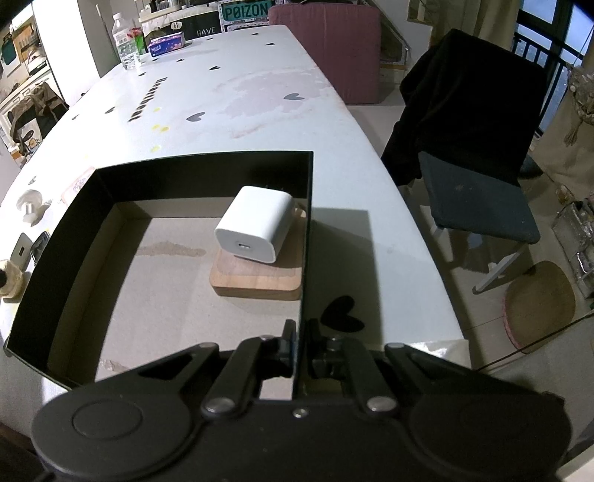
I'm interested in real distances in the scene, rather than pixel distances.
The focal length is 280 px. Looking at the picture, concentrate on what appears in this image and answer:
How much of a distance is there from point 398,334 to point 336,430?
14.4 centimetres

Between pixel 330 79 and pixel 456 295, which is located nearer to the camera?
pixel 456 295

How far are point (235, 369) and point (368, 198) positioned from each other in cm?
21.2

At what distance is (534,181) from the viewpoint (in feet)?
4.495

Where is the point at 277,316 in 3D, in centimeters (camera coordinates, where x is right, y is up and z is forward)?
(-1.8, -3.9, 18.4)

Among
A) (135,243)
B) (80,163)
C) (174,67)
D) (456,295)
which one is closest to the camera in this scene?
(135,243)

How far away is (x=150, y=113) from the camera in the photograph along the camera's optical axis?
14.98 inches

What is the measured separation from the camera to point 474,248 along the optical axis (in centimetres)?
108.6

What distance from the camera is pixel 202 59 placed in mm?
539

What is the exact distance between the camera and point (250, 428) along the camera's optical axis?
0.048 m

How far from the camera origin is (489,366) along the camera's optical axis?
80.9 cm

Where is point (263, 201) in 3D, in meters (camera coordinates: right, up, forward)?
(-0.026, 0.037, 0.179)

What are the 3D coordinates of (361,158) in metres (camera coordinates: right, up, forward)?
(0.063, 0.107, 0.282)

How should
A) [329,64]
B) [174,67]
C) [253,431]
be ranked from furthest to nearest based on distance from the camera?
[329,64] > [174,67] > [253,431]

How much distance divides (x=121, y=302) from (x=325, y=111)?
0.335 meters

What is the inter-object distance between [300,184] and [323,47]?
1.724 meters

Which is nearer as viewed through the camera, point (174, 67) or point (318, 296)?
point (318, 296)

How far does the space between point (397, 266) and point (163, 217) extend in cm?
21.3

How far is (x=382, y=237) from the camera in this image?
0.733ft

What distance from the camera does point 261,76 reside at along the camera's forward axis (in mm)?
428

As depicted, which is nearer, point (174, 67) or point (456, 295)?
point (174, 67)

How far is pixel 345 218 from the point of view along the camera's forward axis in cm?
23.6

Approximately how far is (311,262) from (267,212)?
0.057 meters
